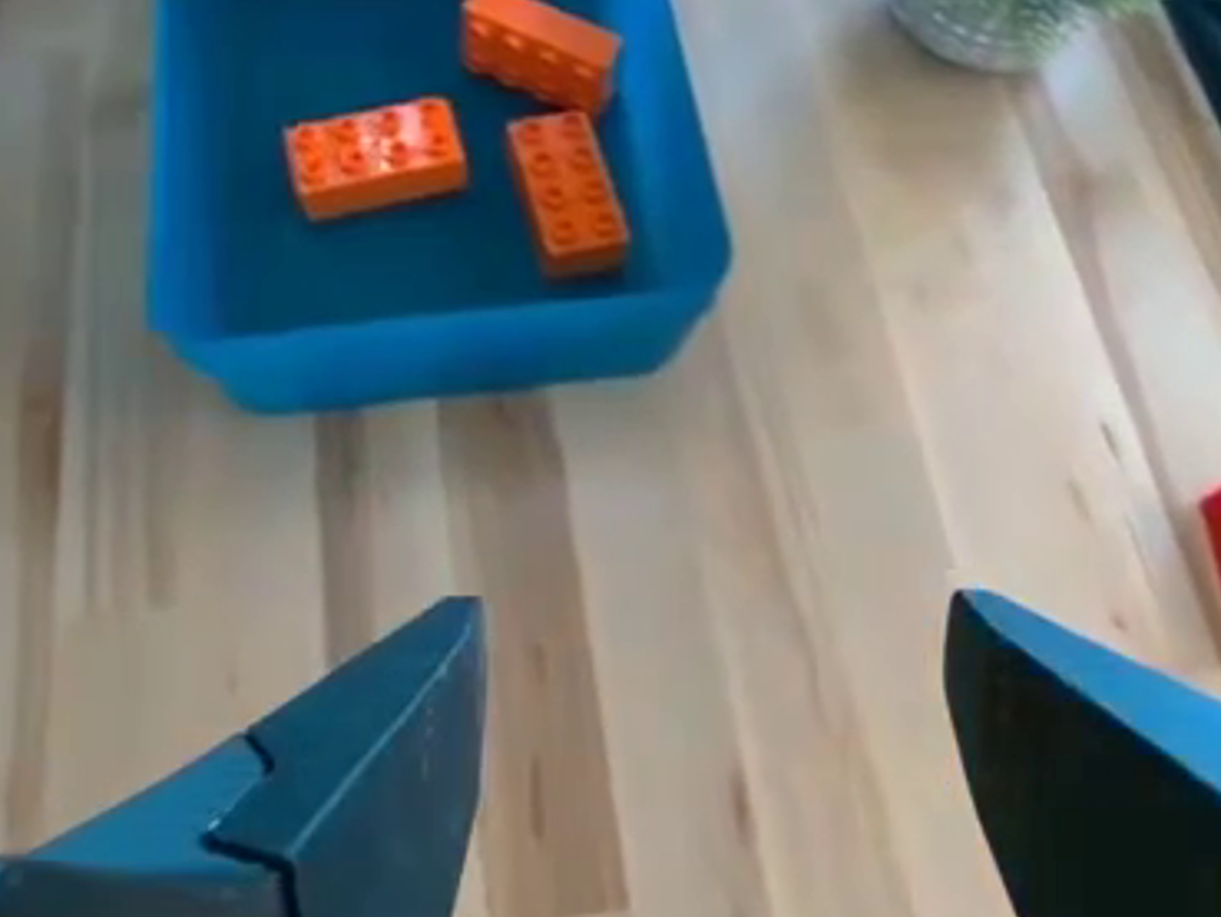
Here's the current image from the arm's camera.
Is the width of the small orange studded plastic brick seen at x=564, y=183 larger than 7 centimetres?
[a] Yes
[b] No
[b]
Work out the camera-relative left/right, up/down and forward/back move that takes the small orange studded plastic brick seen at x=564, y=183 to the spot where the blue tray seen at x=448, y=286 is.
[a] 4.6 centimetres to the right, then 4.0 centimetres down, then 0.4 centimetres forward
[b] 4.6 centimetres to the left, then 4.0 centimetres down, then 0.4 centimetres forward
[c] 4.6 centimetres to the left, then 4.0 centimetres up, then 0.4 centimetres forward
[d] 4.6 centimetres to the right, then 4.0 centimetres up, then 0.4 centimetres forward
[b]
